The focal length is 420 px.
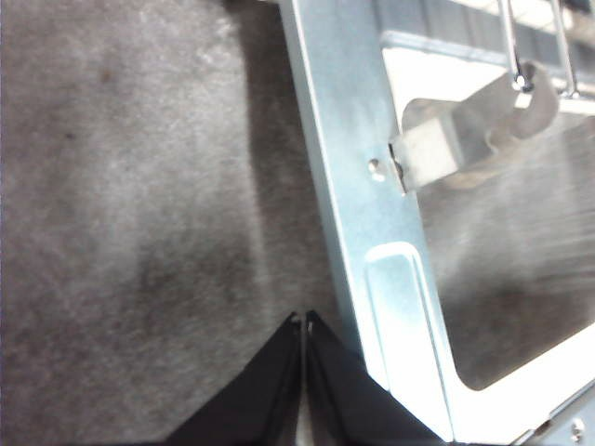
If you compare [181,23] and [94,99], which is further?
[181,23]

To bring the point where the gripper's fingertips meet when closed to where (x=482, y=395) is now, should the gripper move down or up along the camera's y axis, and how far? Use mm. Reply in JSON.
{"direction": "down", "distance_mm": 25}

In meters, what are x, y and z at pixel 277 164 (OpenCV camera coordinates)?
(-0.010, -0.022, 0.156)

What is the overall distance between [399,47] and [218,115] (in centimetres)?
7.0

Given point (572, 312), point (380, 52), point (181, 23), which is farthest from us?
point (572, 312)

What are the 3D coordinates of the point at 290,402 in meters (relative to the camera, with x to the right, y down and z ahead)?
(-0.003, 0.038, 0.089)

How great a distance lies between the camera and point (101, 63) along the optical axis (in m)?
0.127

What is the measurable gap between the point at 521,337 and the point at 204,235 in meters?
0.146

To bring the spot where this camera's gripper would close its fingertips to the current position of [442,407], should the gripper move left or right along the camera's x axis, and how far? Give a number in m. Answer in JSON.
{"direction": "right", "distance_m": 0.034}

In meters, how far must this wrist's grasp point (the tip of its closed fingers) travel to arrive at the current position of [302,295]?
0.019

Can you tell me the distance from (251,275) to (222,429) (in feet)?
0.249

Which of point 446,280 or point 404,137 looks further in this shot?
point 446,280

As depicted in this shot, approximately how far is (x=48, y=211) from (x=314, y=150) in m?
0.072

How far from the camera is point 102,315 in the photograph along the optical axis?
0.115 m

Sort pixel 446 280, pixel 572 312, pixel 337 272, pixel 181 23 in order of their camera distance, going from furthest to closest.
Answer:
pixel 572 312, pixel 446 280, pixel 181 23, pixel 337 272

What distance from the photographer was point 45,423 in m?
0.103

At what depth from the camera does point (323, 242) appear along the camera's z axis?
0.161m

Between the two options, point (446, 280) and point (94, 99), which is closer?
point (94, 99)

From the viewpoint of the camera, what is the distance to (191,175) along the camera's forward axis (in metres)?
0.137

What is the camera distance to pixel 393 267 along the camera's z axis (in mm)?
106

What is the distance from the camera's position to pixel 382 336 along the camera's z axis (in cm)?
10.0

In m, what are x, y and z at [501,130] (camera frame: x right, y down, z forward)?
(0.053, -0.025, 0.114)

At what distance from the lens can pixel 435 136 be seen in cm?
11.5

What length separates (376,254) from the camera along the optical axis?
0.341ft

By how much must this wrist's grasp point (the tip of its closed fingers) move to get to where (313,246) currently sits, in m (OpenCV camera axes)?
(0.004, -0.018, 0.026)

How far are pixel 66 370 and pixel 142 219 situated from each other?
1.74 inches

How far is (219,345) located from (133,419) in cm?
3.0
